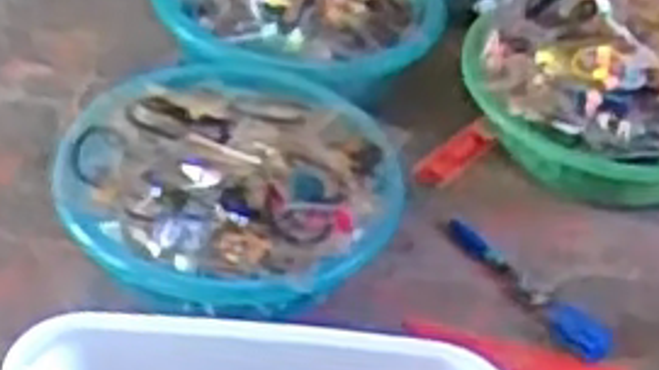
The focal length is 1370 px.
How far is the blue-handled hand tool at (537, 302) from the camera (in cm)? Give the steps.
Edges: (441, 228), (611, 353)
Real size parallel to the image plane ≈ 14.5 cm
Size in pixels = √((611 − 441)² + (353 − 228)²) = 211 px
Distance from the camera = focal length × real size ÷ size in pixels = 1370 × 14.5 ÷ 211 = 94.1 cm
